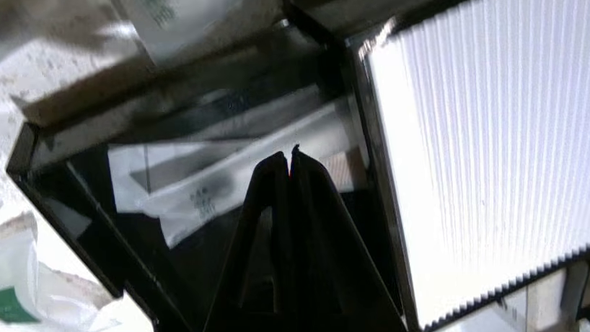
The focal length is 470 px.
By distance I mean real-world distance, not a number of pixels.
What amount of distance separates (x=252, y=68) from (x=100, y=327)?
0.198 m

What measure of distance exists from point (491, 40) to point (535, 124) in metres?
0.060

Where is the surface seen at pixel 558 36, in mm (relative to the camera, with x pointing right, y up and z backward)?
(109, 53, -210)

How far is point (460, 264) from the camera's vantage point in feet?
0.916

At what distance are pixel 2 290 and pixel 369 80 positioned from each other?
0.228 m

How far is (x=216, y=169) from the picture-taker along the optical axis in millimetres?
228

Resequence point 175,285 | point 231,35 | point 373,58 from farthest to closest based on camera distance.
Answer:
point 175,285 > point 231,35 > point 373,58

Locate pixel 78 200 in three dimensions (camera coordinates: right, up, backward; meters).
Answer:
(-0.103, -0.016, -0.215)

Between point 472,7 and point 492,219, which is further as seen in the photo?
point 492,219

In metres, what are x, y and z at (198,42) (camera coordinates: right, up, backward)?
(-0.045, 0.056, -0.217)

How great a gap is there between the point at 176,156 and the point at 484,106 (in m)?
0.140

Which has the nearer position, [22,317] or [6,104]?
[6,104]

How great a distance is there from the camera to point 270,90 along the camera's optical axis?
215 mm

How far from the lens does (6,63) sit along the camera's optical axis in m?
0.191

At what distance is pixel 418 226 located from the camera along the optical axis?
0.807 ft

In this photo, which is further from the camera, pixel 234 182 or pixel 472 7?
pixel 234 182

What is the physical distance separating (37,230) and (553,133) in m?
0.271

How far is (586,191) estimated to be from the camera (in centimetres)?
28.3

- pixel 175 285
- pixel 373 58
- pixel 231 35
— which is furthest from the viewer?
pixel 175 285

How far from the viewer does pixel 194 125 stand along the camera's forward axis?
0.699 feet

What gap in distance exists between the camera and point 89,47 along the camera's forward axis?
7.87 inches

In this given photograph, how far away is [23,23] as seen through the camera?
0.180m

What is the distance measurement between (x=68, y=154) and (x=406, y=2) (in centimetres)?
14.5
